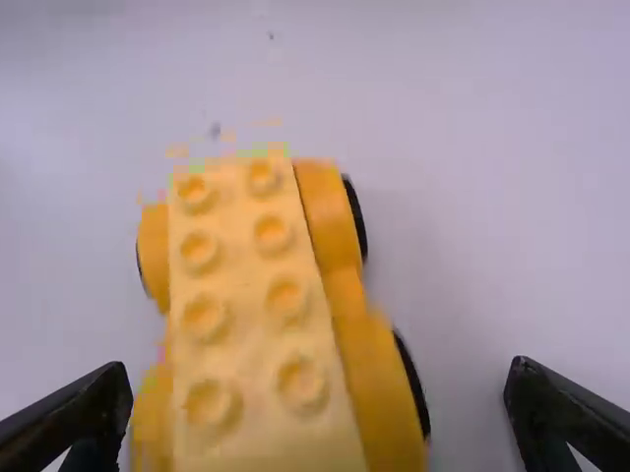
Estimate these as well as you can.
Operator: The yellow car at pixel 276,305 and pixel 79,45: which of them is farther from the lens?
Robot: pixel 79,45
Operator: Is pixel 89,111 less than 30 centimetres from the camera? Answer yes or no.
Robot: yes
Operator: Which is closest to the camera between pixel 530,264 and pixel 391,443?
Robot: pixel 391,443
